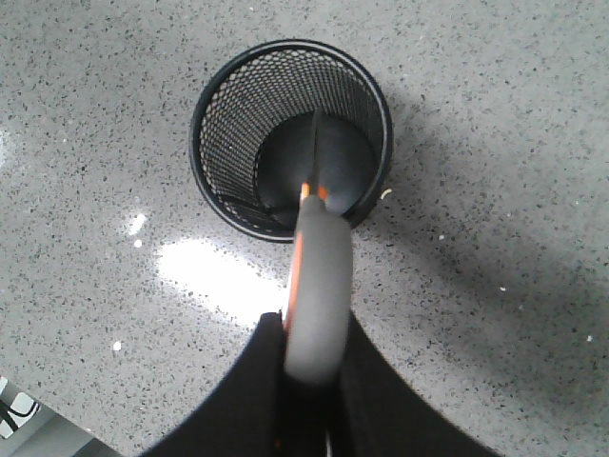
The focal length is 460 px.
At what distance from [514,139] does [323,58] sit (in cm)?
13.9

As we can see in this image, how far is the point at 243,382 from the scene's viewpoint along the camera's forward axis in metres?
0.081

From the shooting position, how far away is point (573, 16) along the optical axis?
0.282m

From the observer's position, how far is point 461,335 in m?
0.275

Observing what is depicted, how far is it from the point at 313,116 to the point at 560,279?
0.569 ft

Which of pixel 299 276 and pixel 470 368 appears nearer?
pixel 299 276

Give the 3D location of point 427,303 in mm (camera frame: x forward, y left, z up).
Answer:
(279, -71, -50)

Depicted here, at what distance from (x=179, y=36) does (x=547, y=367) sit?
1.010ft

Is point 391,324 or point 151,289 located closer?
point 391,324

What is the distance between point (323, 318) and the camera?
0.261 feet

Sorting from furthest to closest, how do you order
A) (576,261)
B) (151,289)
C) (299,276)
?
(151,289), (576,261), (299,276)

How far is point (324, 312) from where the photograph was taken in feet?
0.262

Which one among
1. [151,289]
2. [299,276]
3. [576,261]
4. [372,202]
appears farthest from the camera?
[151,289]

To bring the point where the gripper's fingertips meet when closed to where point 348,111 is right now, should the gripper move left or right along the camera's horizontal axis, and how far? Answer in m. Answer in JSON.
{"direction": "right", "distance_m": 0.023}

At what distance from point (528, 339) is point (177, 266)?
0.711 feet

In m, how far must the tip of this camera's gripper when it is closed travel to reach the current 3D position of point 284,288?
0.175

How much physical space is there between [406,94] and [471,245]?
0.330 feet

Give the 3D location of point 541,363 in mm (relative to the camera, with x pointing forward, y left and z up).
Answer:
(268, -133, -82)

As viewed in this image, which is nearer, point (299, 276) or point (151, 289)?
point (299, 276)

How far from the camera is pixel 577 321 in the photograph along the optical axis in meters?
0.267

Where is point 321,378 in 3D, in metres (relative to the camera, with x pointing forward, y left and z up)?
(0.082, -0.002, -0.028)

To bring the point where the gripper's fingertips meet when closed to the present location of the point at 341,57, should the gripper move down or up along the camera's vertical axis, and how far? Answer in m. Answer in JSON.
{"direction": "up", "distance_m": 0.101}

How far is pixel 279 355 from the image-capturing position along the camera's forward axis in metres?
0.090

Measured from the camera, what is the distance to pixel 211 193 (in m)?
0.205

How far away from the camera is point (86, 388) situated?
30.4 cm

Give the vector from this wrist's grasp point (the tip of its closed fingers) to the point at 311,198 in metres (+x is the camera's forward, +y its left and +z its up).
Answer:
(0.023, 0.000, 0.038)
